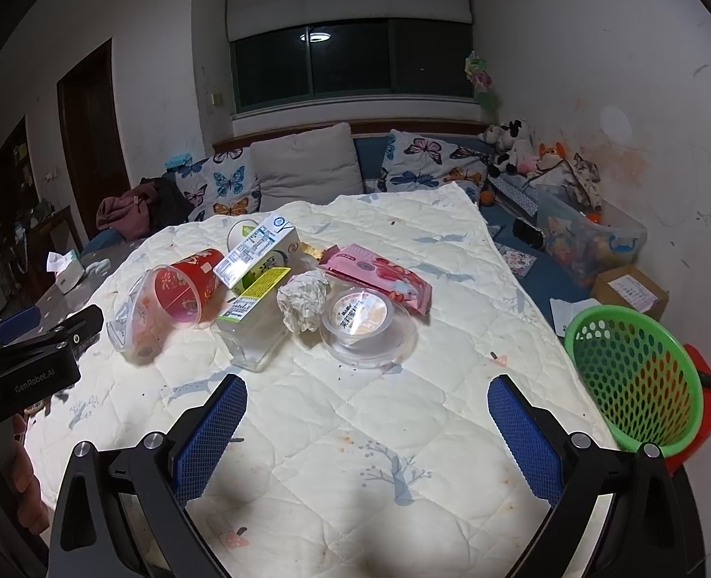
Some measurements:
The point at (183,74) has a depth from the camera of 1354 millimeters.
Between the point at (514,126) and the point at (404,408), the more distant from the lens is the point at (514,126).
In this photo, of the point at (325,426) and the point at (440,533), the one closer to the camera is the point at (440,533).
Checking the point at (407,241) against the point at (523,237), the one with less depth is the point at (407,241).
Straight-line distance, the point at (325,426) to the point at (440,533): 127 millimeters.
